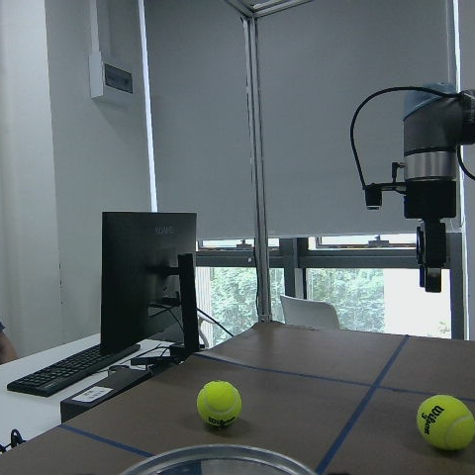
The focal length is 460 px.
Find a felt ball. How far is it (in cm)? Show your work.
Location: (445, 420)
Endpoints: (446, 395), (446, 449)
Span in the image = 449 - 395 = 54 px
Physical span ≈ 6.8 cm
Depth = focal length * physical span / span in the image = 460 * 6.8 / 54 = 57.9 cm
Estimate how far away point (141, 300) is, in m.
1.116
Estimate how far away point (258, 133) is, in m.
1.381
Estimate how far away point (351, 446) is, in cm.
62.3
